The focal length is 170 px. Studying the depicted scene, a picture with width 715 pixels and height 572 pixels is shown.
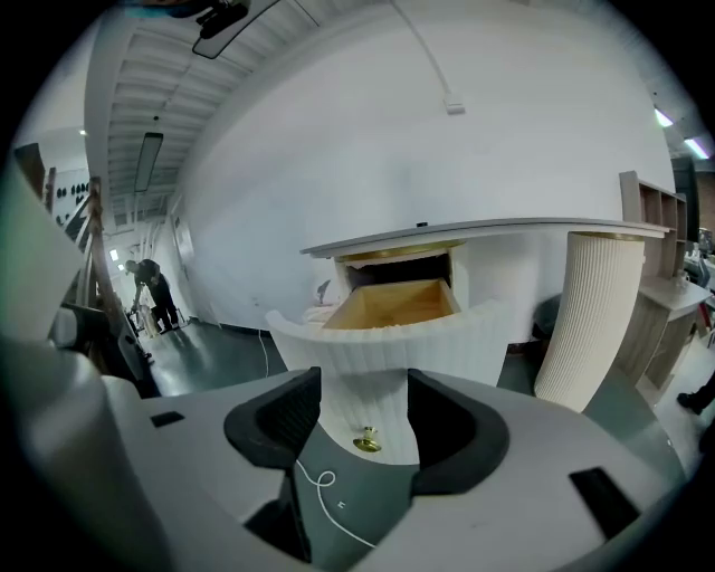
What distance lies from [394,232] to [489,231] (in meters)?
0.153

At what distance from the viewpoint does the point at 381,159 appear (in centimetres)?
71.0

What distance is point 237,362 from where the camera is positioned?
128.0cm

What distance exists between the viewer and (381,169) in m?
0.727

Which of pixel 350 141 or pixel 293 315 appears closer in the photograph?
pixel 350 141

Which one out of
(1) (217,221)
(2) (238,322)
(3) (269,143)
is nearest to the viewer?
(3) (269,143)

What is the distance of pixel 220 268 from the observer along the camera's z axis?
1557 mm

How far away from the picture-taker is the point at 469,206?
25.04 inches

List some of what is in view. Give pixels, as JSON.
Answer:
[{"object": "ribbed white column", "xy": [587, 313]}, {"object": "small brass knob", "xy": [365, 441]}]

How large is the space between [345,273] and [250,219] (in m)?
1.210

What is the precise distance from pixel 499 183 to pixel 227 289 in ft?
7.946

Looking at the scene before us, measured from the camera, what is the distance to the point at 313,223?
0.961 metres

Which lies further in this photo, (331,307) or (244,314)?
(244,314)

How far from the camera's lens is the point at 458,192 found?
63.7 centimetres

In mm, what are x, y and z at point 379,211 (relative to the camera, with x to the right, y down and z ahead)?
(102, -369, 799)

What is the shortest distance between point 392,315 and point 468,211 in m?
0.617

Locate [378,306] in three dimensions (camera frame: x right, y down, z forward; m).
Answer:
(0.050, 0.056, 0.433)

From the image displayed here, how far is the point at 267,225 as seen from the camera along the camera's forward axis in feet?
3.611
